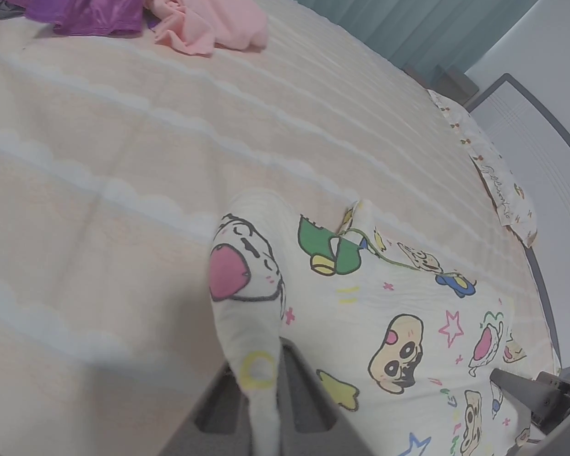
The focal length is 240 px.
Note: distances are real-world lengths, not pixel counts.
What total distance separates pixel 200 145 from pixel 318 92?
0.222m

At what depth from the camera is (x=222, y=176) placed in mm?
153

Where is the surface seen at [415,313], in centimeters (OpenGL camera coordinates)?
(7.2, -4.7, -12.0)

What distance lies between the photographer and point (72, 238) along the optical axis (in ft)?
0.292

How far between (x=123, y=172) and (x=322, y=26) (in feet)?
2.906

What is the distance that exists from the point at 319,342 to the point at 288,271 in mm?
37

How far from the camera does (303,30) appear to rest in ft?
1.571

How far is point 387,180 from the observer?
26.9cm

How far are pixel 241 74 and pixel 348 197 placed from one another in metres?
0.178

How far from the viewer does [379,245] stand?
15.5 centimetres

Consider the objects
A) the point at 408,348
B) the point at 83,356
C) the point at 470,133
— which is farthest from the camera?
the point at 470,133

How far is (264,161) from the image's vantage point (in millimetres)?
180

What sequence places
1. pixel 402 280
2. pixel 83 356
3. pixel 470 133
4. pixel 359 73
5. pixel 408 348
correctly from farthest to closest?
1. pixel 470 133
2. pixel 359 73
3. pixel 402 280
4. pixel 408 348
5. pixel 83 356

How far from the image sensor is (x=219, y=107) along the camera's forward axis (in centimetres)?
18.6

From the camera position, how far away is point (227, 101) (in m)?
0.194

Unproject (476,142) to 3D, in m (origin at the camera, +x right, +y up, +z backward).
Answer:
(0.746, 0.317, -0.749)

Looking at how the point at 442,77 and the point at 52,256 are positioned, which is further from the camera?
the point at 442,77

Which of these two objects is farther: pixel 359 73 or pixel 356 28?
pixel 356 28

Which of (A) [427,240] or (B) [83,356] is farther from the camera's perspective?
(A) [427,240]

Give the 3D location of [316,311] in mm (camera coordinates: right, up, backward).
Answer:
(15, -39, -107)

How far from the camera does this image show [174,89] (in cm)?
16.9

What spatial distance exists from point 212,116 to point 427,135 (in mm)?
549

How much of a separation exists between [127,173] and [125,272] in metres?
0.060
